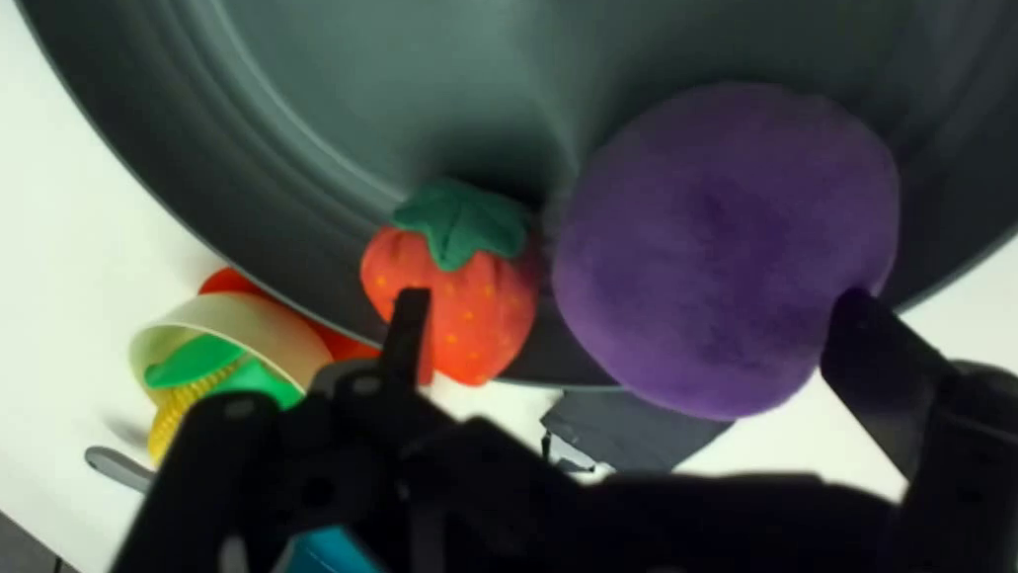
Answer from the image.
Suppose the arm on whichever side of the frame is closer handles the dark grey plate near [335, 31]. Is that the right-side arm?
No.
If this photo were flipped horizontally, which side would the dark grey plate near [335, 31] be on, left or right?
Right.
